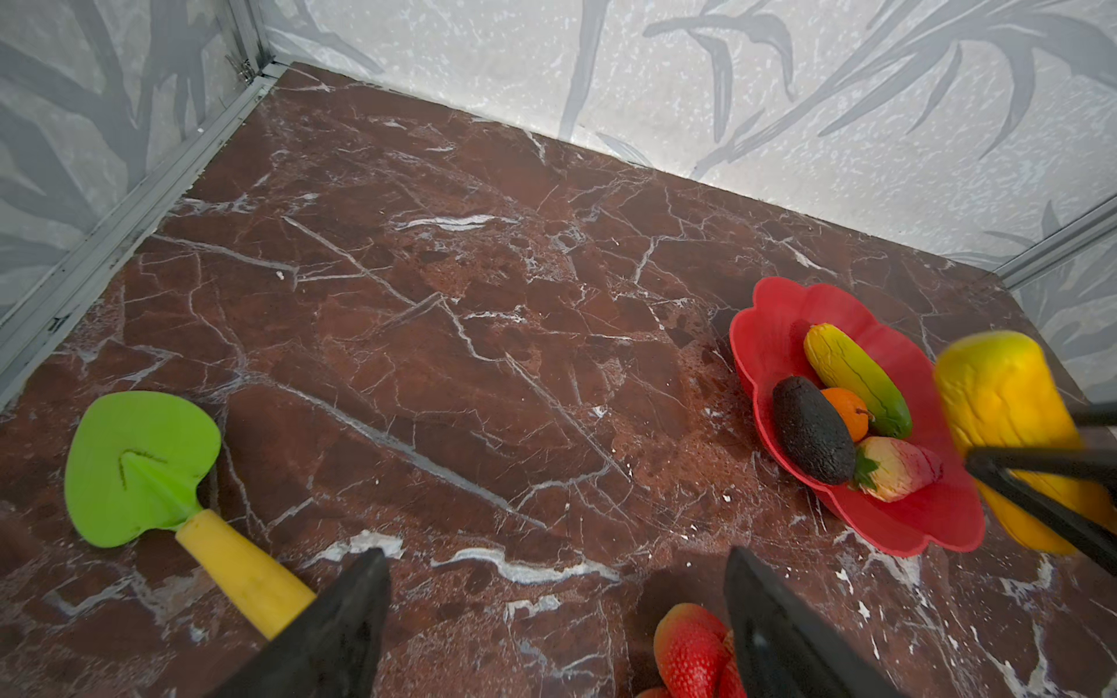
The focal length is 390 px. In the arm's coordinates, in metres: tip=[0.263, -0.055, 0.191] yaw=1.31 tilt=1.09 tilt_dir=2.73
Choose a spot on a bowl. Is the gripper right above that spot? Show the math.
Bowl: at (768, 326)
Going straight down, the gripper lands at: (469, 612)
Gap right in the picture ≈ 0.276 m
Gap up in the picture ≈ 0.235 m
Picture right, in the arm's axes = (cos(yaw), sin(yaw)) = (cos(1.31), sin(1.31)) = (0.258, 0.966)
Picture up, in the arm's axes = (-sin(yaw), cos(yaw)) = (-0.966, 0.258)
Move = gap right × picture right + gap up × picture up = 0.276 × (0.258, 0.966) + 0.235 × (-0.966, 0.258) = (-0.156, 0.327) m
Target = tip + move = (0.263, -0.055) + (-0.156, 0.327) = (0.107, 0.272) m
Distance to move = √((-0.156)² + 0.327²) = 0.362 m
Lined up (within 0.02 m)? 0.362 ≥ 0.02, so no
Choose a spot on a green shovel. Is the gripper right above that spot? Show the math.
Green shovel: at (142, 466)
Going straight down, the gripper lands at: (469, 612)
Gap right in the picture ≈ -0.184 m
Gap up in the picture ≈ 0.061 m
Picture right, in the arm's axes = (cos(yaw), sin(yaw)) = (cos(1.31), sin(1.31)) = (0.258, 0.966)
Picture up, in the arm's axes = (-sin(yaw), cos(yaw)) = (-0.966, 0.258)
Move = gap right × picture right + gap up × picture up = -0.184 × (0.258, 0.966) + 0.061 × (-0.966, 0.258) = (-0.106, -0.162) m
Target = tip + move = (0.263, -0.055) + (-0.106, -0.162) = (0.157, -0.217) m
Distance to move = √((-0.106)² + (-0.162)²) = 0.194 m
Lined up (within 0.02 m)? 0.194 ≥ 0.02, so no
